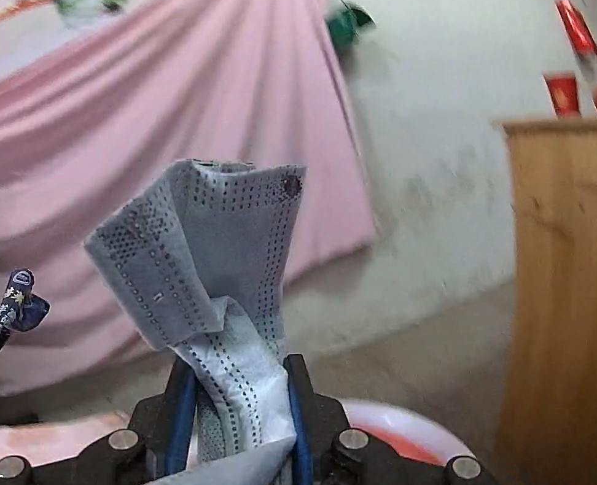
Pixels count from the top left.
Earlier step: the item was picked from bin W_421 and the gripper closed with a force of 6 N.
So is point <209, 401> further from the camera than 5 cm, would you say? Answer yes or no. Answer: Yes.
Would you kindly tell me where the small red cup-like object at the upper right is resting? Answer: On top of the wooden furniture
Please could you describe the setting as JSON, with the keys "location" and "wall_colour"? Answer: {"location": "indoors", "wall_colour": "white or pale grey"}
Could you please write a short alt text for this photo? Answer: A gripper holds up a folded, pale blue-grey face mask in a room with a pink cloth hanging behind it.
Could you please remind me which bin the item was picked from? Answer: Bin W_421
